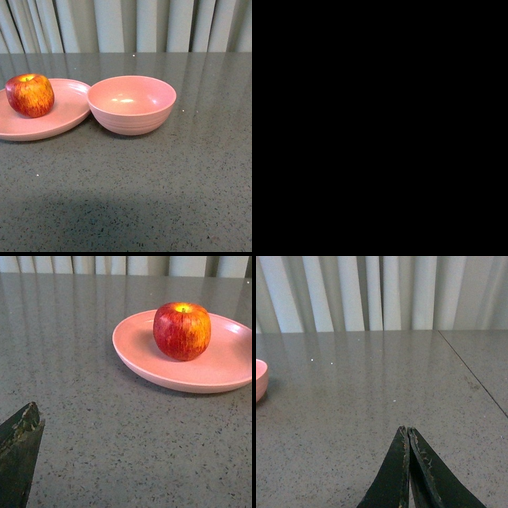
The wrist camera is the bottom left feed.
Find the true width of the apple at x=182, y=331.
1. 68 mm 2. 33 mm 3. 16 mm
1
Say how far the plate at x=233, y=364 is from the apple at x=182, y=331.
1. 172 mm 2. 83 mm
2
